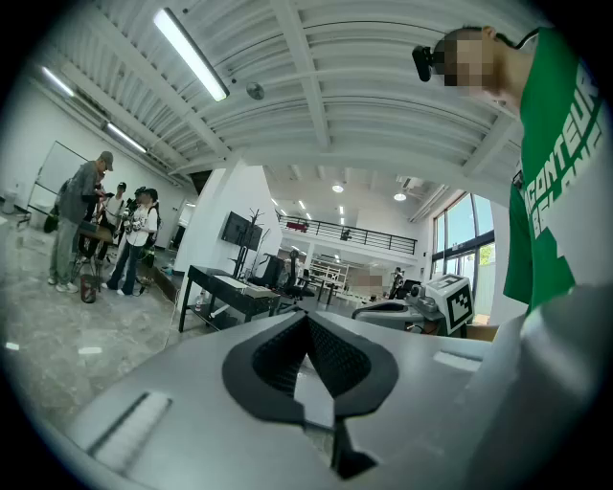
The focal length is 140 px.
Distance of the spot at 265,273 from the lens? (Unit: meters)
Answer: 4.293 m
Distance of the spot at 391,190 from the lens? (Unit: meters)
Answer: 6.139 m
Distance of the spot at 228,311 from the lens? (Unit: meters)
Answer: 1.695 m
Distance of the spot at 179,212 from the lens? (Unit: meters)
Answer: 3.997 m
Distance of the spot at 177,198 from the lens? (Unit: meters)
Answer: 3.806 m
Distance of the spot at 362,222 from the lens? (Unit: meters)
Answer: 7.162 m
